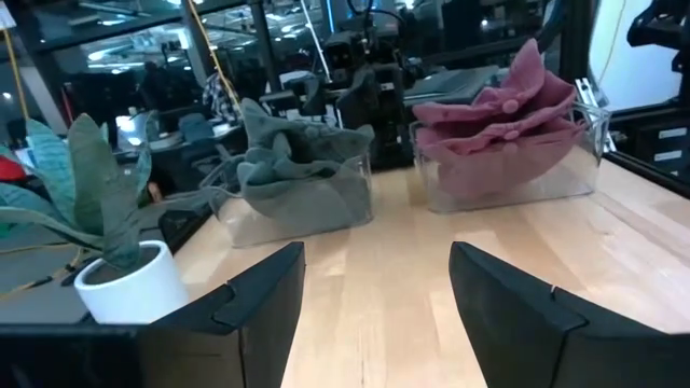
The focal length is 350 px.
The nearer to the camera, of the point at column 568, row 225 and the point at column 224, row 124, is the point at column 568, row 225.
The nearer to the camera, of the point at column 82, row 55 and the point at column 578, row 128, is the point at column 578, row 128.
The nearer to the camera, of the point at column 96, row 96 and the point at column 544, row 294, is the point at column 544, row 294.
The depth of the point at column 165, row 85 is 9.2 feet.
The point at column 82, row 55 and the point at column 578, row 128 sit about 11.2 feet from each other.
